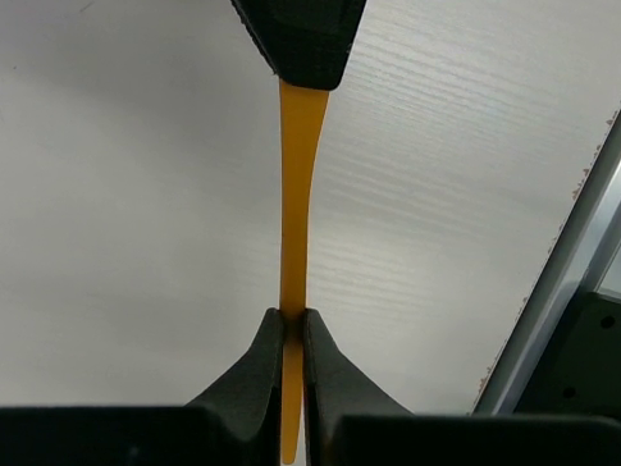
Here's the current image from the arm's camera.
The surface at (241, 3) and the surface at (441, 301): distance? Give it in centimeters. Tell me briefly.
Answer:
About 18cm, straight-line.
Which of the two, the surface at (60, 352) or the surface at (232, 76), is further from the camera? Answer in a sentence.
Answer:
The farther one is the surface at (60, 352).
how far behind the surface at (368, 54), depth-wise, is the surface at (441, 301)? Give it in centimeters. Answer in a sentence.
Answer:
It's 3cm deeper.
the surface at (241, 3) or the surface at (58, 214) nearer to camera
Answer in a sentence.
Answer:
That's the surface at (241, 3).
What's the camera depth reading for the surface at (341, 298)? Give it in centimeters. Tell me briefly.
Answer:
Depth: 24cm.
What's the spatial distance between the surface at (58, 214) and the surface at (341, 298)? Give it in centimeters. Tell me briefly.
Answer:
~13cm
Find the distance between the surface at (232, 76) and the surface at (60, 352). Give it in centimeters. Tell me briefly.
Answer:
Approximately 16cm.
